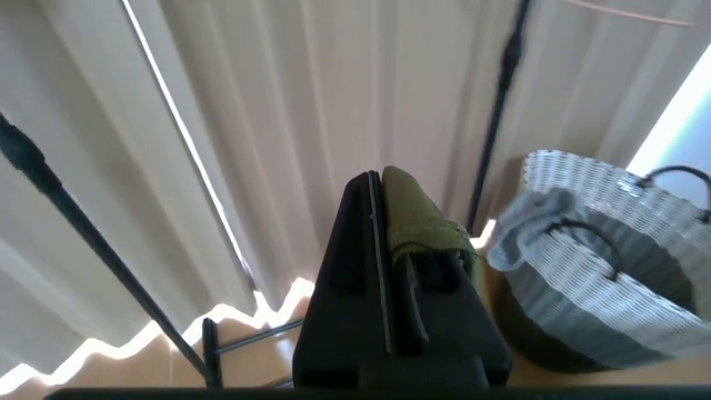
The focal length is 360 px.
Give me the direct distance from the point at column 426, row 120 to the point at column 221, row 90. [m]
0.470 meters
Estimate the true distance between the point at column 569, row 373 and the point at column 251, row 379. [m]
0.873 meters
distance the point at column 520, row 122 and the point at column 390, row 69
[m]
0.432 meters
